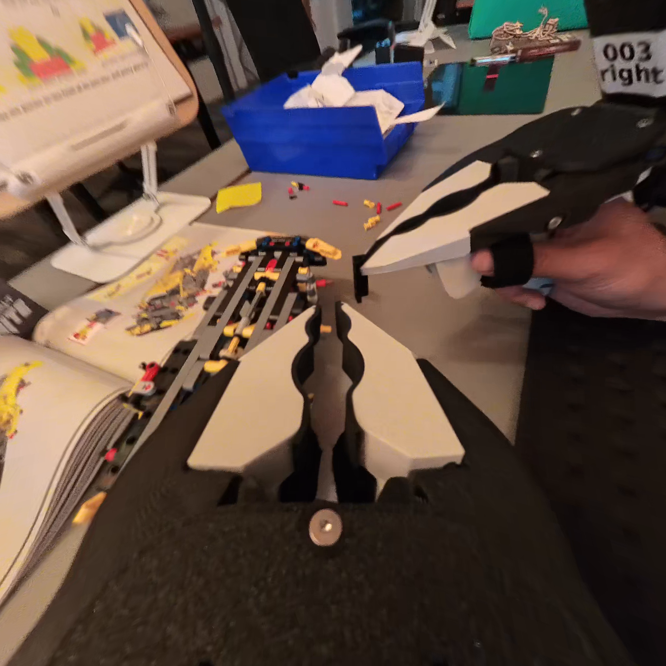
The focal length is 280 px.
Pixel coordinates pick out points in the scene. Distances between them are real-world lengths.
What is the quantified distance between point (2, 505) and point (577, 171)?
1.371ft

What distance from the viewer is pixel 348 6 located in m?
3.906

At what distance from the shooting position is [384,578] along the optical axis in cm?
4.4

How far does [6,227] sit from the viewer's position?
2.266 metres

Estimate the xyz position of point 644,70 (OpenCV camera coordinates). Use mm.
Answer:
(144, -121, 129)

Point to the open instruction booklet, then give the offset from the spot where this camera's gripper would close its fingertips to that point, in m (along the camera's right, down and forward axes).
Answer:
(151,299), offset (-0.217, -0.026, 0.181)

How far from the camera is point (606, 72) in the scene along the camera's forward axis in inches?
5.62

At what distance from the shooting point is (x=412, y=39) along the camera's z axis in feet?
3.514

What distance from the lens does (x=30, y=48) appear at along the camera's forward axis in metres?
0.283

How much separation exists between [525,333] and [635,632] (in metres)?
0.182

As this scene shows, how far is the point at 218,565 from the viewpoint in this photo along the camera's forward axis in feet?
0.148

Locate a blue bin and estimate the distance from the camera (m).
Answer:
(317, 140), 0.438 m

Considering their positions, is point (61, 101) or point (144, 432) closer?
point (144, 432)

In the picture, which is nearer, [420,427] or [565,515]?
[420,427]

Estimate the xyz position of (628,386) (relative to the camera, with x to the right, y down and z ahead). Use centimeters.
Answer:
(19.6, 3.6, 18.6)

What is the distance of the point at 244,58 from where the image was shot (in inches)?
157.59

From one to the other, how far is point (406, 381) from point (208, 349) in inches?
6.38

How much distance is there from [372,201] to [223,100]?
15.487ft

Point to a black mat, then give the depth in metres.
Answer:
(594, 396), 0.186 metres

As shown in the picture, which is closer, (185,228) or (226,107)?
(185,228)
